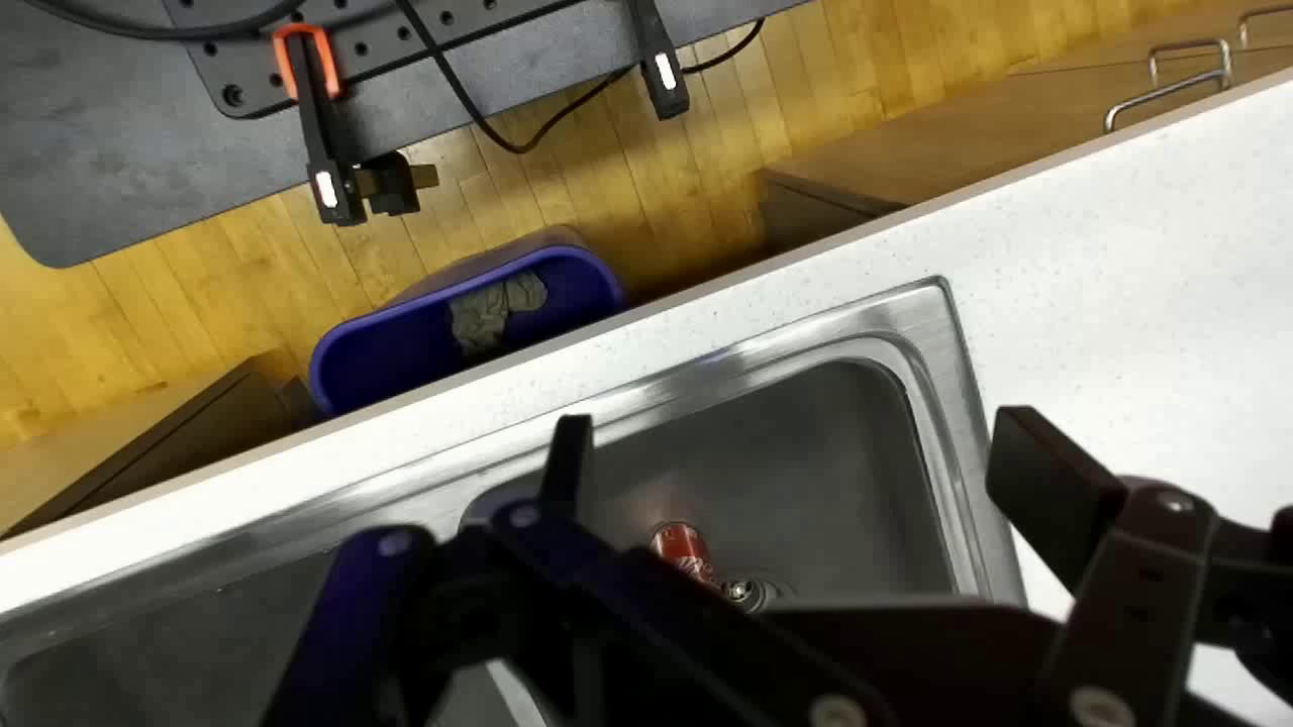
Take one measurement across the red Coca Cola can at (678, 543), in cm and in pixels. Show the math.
Physical size ≈ 6.5 cm
Edge pixels: (657, 529), (712, 566)
Apparent size = √((712 − 657)² + (566 − 529)²) = 66 px
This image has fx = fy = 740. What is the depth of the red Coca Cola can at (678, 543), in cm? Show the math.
Depth = focal length × physical size / apparent size = 740 × 6.5 / 66 = 72.9 cm
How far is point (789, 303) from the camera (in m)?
0.499
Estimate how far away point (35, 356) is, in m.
1.298
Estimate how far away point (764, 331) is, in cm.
50.3
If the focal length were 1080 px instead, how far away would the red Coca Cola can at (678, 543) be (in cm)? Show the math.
Depth = focal length × physical size / apparent size = 1080 × 6.5 / 66 = 106.4 cm
